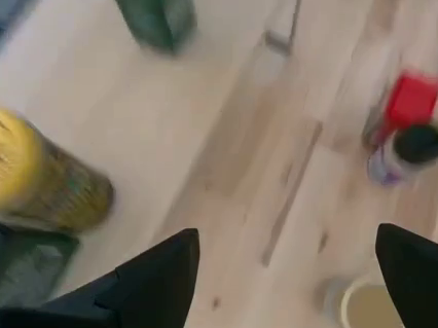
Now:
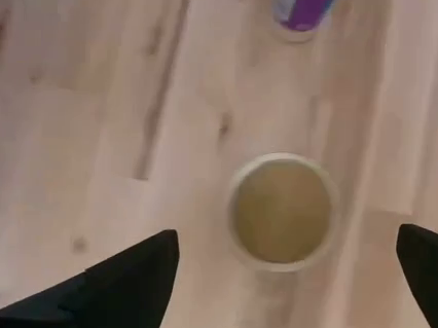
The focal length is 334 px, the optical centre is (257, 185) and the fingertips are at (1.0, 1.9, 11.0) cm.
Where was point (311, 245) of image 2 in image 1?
out of view
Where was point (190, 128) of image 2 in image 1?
[301, 236]
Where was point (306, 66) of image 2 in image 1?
[385, 208]
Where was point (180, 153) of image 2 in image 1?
[292, 253]
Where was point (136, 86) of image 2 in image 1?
[270, 202]
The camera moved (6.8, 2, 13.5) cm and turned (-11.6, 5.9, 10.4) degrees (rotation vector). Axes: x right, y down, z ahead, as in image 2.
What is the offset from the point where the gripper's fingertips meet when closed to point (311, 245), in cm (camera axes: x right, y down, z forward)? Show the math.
In image 1: out of view, so can't triangulate
Estimated depth ≈ 16.2 cm
Right of the camera = (x - centre x) · depth / focal length = (311 - 257) · 16.2 / 334 = 2.6 cm
Down from the camera = (y - centre y) · depth / focal length = (245 - 185) · 16.2 / 334 = 2.9 cm
From the fingertips = (right, down, depth) - fingertips = (2.6, 2.9, 16.2) - (1.0, 1.9, 11.0) = (1.6, 1.0, 5.2) cm
Between the fingers? no
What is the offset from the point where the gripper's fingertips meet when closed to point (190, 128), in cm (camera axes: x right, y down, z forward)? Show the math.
In image 1: (301, 236)
Lens distortion: small
Corrected for the turn = (301, 236) rotated by (11.6, -5.9, -10.4) degrees = (268, 163)
Shift in x = 268 - 190 = 78 px
Pixels from centre = 268 - 257 = 11 px
Depth = (focal length · move right - pixels from centre · move ahead) / shift = (334 · 6.8 - 11 · 13.5) / 78 = (2271.2 - 148.5) / 78 = 2122.7 / 78 = 27.2 cm
Right of the camera = (x - centre x) · depth / focal length = (190 - 257) · 27.2 / 334 = -5.5 cm
Down from the camera = (y - centre y) · depth / focal length = (128 - 185) · 27.2 / 334 = -4.6 cm
From the fingertips = (right, down, depth) - fingertips = (-5.5, -4.6, 27.2) - (1.0, 1.9, 11.0) = (-6.5, -6.5, 16.2) cm
Between the fingers? no
